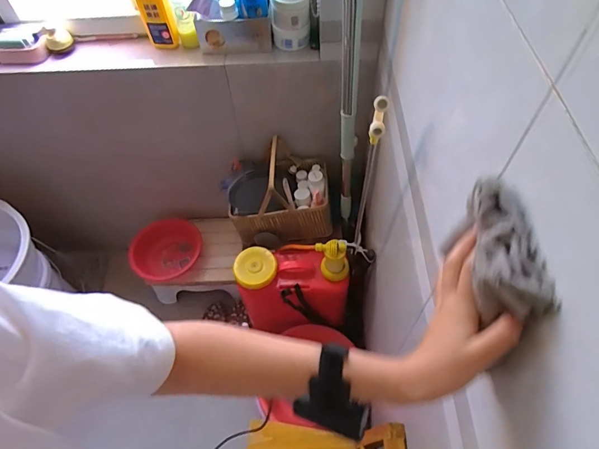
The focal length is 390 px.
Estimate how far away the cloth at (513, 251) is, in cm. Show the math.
Opposite edges: (486, 177), (522, 321)
Real size ≈ 11.9 cm
Size in pixels = √((522 - 486)² + (321 - 177)²) = 148 px
Distance = focal length × real size / size in pixels = 390 × 11.9 / 148 = 31.4 cm
